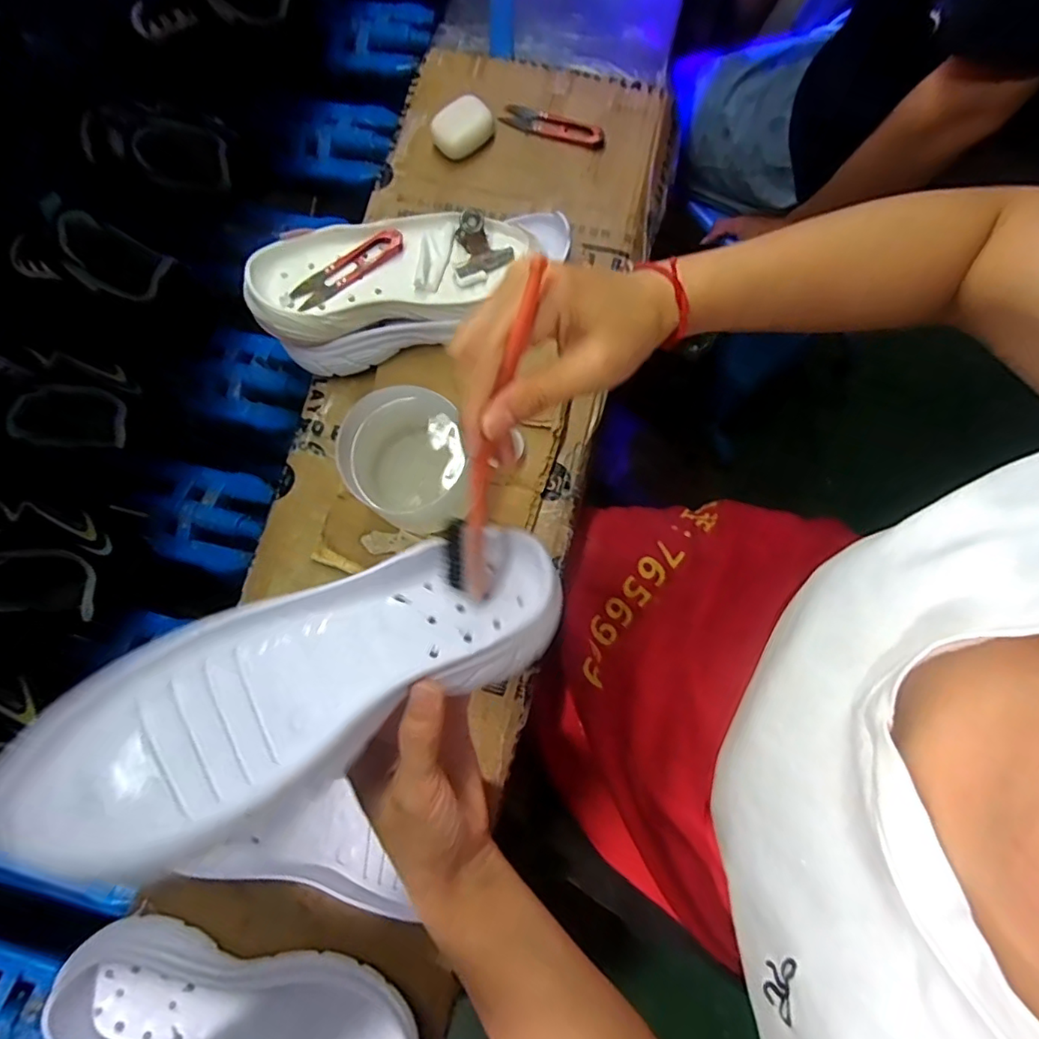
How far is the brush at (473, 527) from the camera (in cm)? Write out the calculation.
Edges: (536, 257), (475, 601)
Real span across the view: about 17.2 cm
Span in pixels = sqrt((536 - 475)^2 + (601 - 257)^2) = 349 px
Focal length: about 570 px
Depth = focal length * real span / span in pixels = 570 * 17.2 / 349 = 28.1 cm
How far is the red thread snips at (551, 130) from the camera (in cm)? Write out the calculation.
Edges: (502, 114), (605, 141)
Real span across the view: about 10.2 cm
Span in pixels = sqrt((605 - 502)^2 + (141 - 114)^2) = 106 px
Depth = focal length * real span / span in pixels = 570 * 10.2 / 106 = 54.8 cm
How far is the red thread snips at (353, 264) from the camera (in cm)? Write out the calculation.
Edges: (293, 304), (401, 233)
Real span across the view: about 10.3 cm
Span in pixels = sqrt((401 - 293)^2 + (304 - 233)^2) = 129 px
Depth = focal length * real span / span in pixels = 570 * 10.3 / 129 = 45.5 cm
